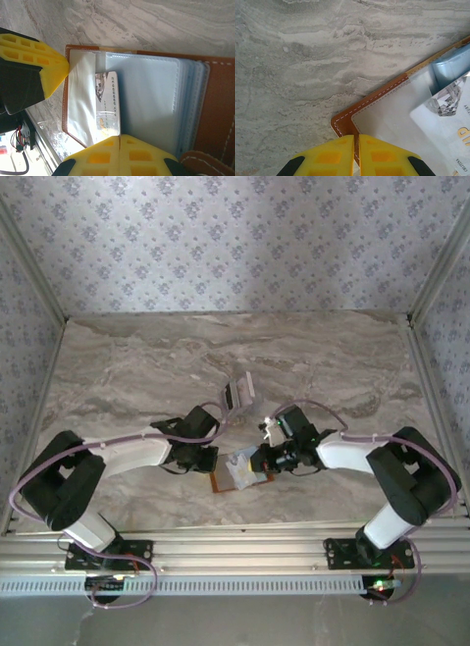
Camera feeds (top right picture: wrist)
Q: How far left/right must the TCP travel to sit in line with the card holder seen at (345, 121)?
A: 0.7cm to the left
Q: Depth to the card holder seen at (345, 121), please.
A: 8.9cm
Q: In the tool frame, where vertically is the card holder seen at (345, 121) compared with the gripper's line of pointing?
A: 1.5cm up
